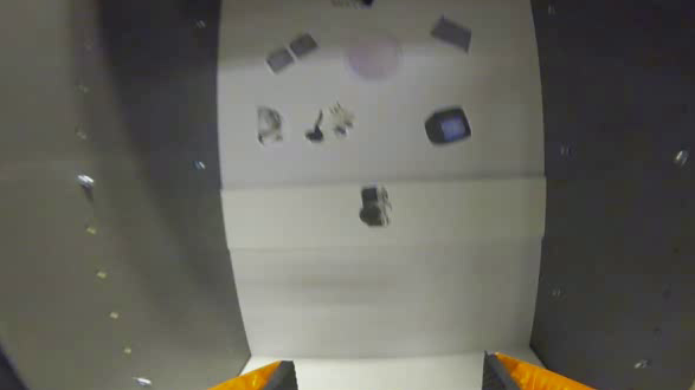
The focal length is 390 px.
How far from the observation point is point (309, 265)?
407 mm

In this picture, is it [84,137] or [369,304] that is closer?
[84,137]

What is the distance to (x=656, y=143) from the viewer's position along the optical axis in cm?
18.4

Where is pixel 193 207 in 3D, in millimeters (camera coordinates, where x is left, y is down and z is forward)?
(143, 12, 340)

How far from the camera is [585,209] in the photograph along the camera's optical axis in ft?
0.942

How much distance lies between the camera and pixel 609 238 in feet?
0.809

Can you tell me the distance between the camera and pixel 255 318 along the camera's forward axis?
1.387 ft

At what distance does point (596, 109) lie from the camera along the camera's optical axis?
0.255m

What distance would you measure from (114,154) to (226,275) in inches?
8.64

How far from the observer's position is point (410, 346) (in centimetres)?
40.9

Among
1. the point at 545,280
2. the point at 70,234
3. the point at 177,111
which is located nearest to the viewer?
the point at 70,234

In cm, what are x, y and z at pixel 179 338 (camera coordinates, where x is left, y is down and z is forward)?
(14.3, 13.5, 28.2)

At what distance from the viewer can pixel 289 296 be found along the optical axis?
1.359ft

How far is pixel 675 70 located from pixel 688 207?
0.092 meters

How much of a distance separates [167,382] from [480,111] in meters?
0.404

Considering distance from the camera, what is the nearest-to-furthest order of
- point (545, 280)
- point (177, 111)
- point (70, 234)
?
point (70, 234)
point (177, 111)
point (545, 280)

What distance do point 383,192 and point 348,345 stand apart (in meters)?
0.207

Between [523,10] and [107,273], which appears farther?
[523,10]

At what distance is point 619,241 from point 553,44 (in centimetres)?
22.7

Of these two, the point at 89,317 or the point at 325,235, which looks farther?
the point at 325,235

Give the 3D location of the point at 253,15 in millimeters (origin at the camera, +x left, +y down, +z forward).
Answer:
(108, -227, 381)

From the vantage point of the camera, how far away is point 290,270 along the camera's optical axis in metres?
0.410

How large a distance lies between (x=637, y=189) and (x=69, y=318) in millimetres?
363
